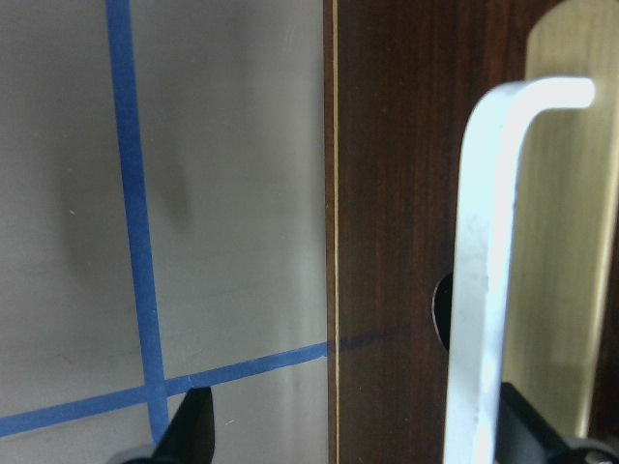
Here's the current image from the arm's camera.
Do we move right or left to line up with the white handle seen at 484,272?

right

